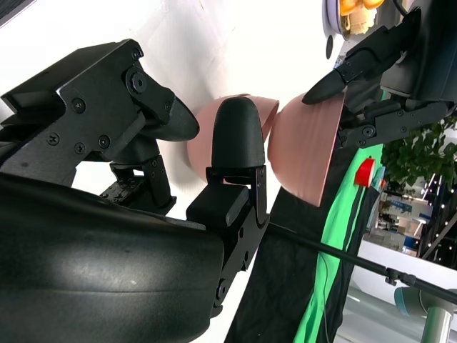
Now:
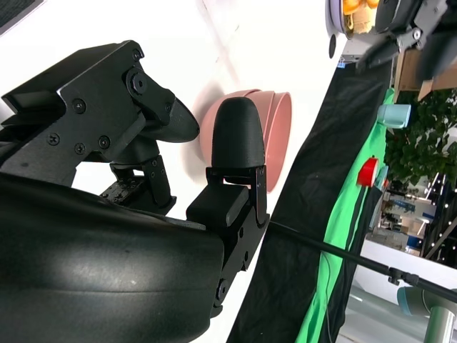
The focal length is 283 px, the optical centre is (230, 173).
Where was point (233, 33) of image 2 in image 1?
[230, 34]
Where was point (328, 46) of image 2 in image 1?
[325, 47]
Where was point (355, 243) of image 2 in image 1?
[352, 243]
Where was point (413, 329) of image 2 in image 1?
[411, 330]
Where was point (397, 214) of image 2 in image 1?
[394, 214]
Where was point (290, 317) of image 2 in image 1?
[288, 318]
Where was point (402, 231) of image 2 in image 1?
[399, 231]
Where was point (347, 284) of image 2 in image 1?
[344, 284]
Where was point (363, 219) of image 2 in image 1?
[360, 219]
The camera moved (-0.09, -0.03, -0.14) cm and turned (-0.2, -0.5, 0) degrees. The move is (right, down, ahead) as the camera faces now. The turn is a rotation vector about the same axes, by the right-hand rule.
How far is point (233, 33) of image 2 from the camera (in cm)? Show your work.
Same point in image 1: (230, 34)
Lens distortion: small
Without the rotation = (230, 34) rotated by (0.2, 0.5, 0) degrees = (232, 33)
Disparity in x = 232 - 233 = -1 px, too small to triangulate
Estimated depth ≈ 36.1 cm
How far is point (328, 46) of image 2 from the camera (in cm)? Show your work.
Same point in image 1: (325, 47)
Lens distortion: small
Without the rotation = (325, 47) rotated by (0.2, 0.5, 0) degrees = (328, 45)
Disparity in y = 45 - 46 = -1 px, too small to triangulate
Estimated depth ≈ 68.2 cm
